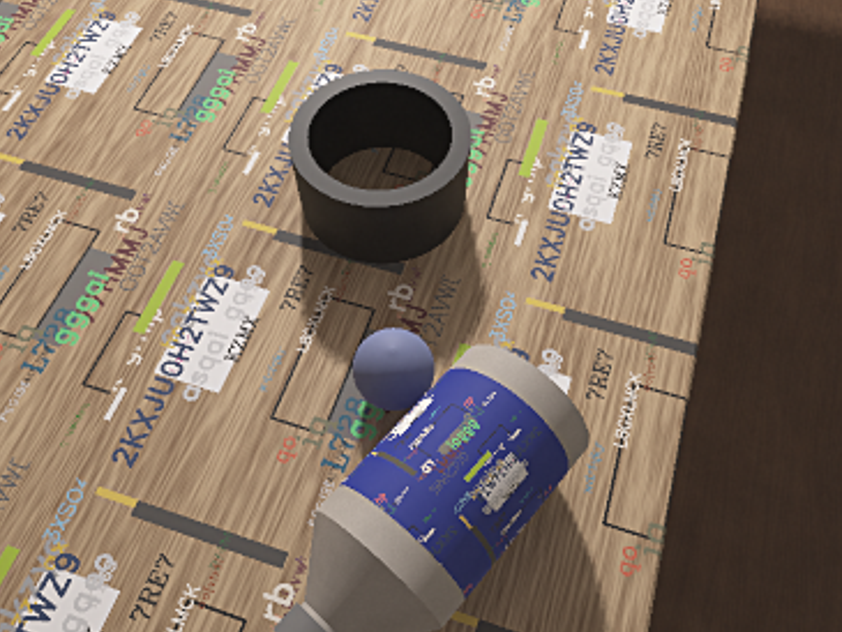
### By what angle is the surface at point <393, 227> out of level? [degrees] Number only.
90

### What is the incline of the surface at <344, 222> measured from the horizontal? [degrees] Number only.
90

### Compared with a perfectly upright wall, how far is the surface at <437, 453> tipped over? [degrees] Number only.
78

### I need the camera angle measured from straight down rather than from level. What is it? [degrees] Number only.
31

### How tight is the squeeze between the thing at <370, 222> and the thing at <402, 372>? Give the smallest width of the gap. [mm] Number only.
56

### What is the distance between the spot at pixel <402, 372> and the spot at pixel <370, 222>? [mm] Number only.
88

